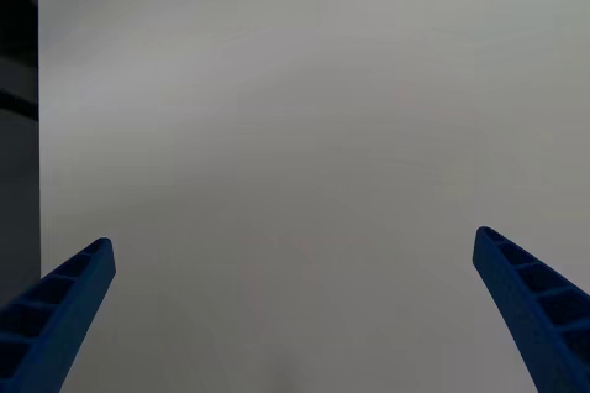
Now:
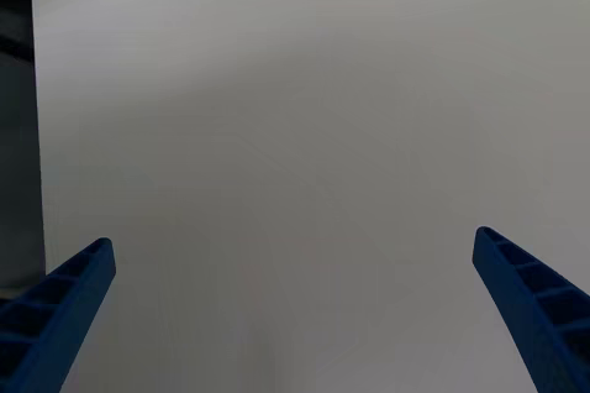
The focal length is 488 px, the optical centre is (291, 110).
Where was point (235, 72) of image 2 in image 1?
[239, 162]
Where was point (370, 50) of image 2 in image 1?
[375, 140]
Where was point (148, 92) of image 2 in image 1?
[153, 181]
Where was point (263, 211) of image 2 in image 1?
[268, 314]
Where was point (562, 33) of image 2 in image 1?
[565, 125]
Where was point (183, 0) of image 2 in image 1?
[188, 85]
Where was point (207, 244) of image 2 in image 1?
[211, 349]
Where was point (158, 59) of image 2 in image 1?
[163, 147]
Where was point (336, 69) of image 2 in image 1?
[340, 161]
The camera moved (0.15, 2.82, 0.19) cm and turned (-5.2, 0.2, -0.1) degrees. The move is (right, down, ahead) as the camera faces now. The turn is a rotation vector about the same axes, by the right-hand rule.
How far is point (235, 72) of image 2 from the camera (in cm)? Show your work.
Same point in image 1: (239, 162)
Lens distortion: small
With the camera's turn undone = (239, 162) rotated by (5.2, -0.2, 0.1) degrees = (238, 117)
Disparity in y = 117 - 72 = 45 px
Pixels from centre = 117 - 110 = 7 px
Depth = (focal length · move down - pixels from centre · move ahead) / disparity = (488 · 2.82 - 7 · 0.19) / 45 = (1376.16 - 1.33) / 45 = 1374.83 / 45 = 30.6 cm
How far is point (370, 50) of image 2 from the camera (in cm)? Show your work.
Same point in image 1: (375, 140)
Lens distortion: small
With the camera's turn undone = (375, 140) rotated by (5.2, -0.2, 0.1) degrees = (373, 96)
Disparity in y = 96 - 50 = 46 px
Pixels from centre = 96 - 110 = -14 px
Depth = (focal length · move down - pixels from centre · move ahead) / disparity = (488 · 2.82 - (-14) · 0.19) / 46 = (1376.16 - (-2.66)) / 46 = 1378.82 / 46 = 30.0 cm
